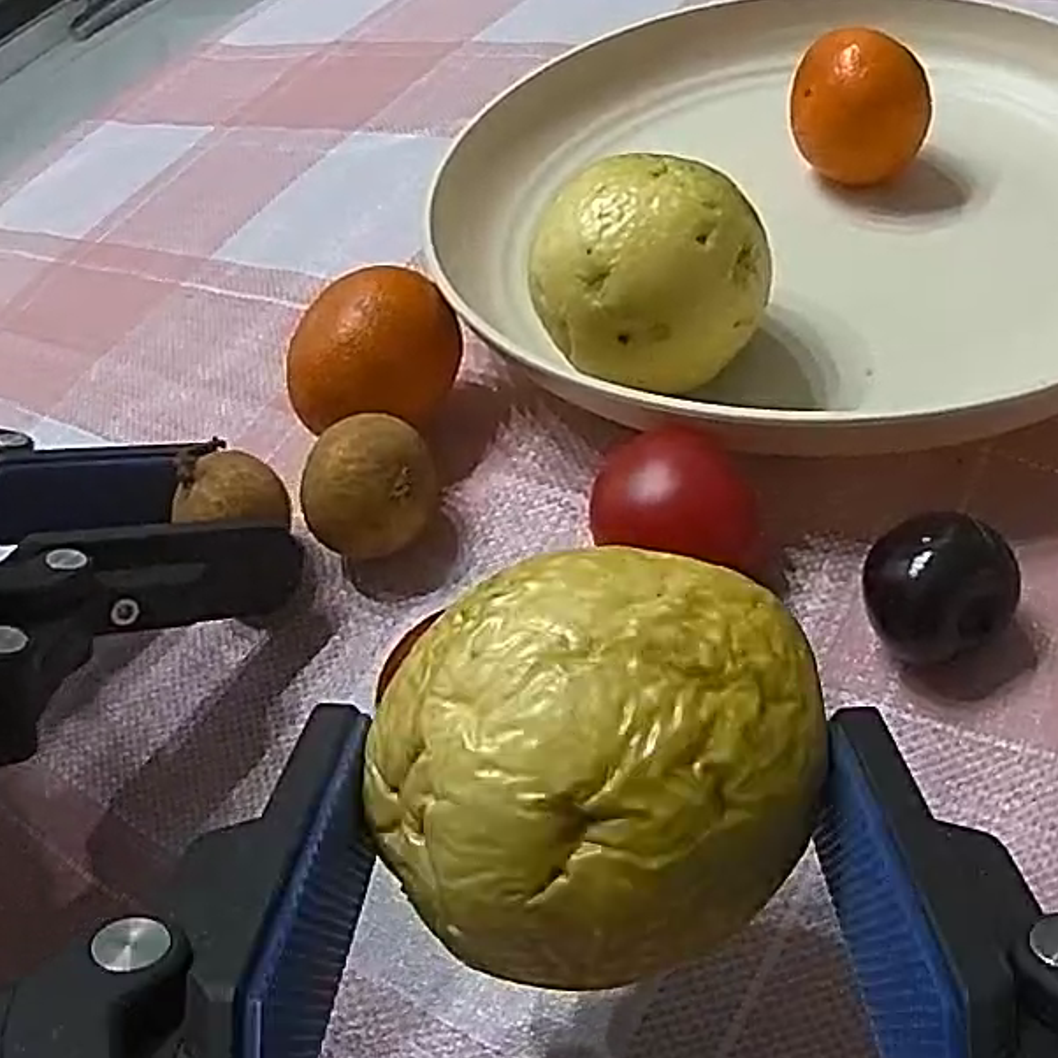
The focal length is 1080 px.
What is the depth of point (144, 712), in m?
0.198
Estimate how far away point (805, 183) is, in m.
0.273
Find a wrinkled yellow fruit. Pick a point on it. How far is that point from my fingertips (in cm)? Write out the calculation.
Where the fingertips would meet: at (599, 775), depth ≈ 12.9 cm
Wrinkled yellow fruit: at (589, 793), depth ≈ 9.3 cm
Ahead = object depth - fingertip depth = 9.3 - 12.9 = -3.6 cm
Right of the fingertips ≈ -0.1 cm
Down from the fingertips ≈ -0.9 cm
Total distance = sqrt(ahead^2 + right^2 + down^2) = sqrt((-3.6)^2 + (-0.1)^2 + (-0.9)^2) = 3.7 cm
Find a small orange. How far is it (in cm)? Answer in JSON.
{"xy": [862, 102], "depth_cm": 24.5}
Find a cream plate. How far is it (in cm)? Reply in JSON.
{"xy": [1057, 229], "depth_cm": 24.1}
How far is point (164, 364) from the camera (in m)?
0.284
